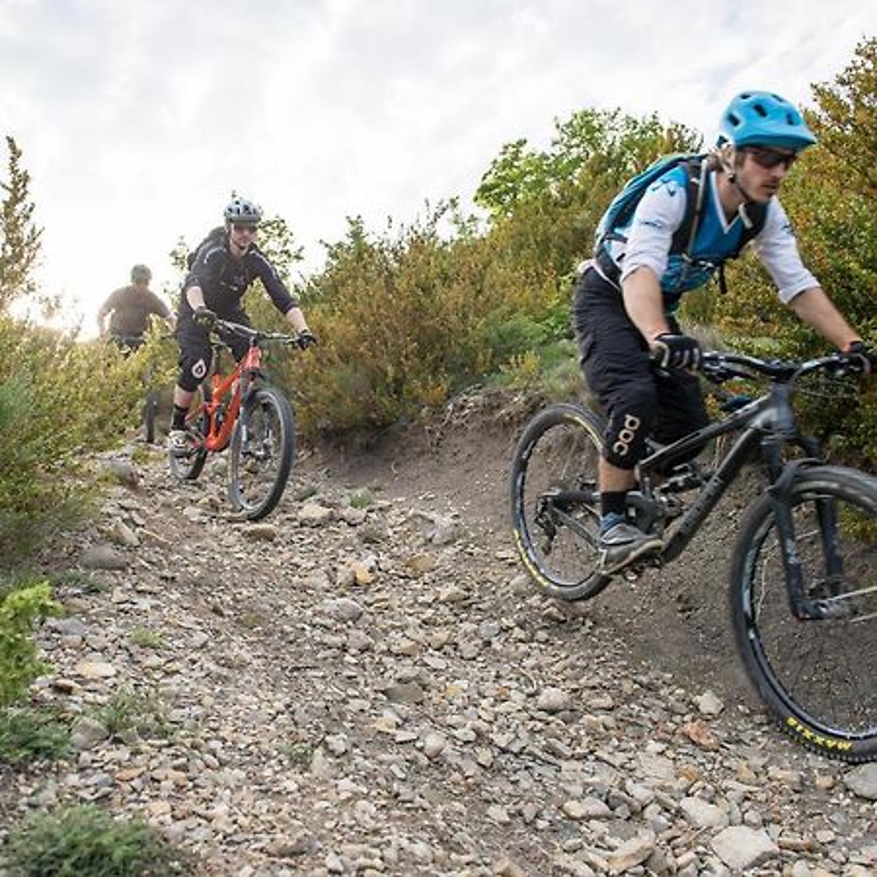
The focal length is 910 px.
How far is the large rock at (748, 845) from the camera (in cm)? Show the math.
Edge pixels: (711, 848), (778, 848)
Real size ≈ 23.9 cm
Size in the image = 778 - 711 = 67 px
Distance = focal length × real size / size in the image = 910 × 23.9 / 67 = 324.6 cm
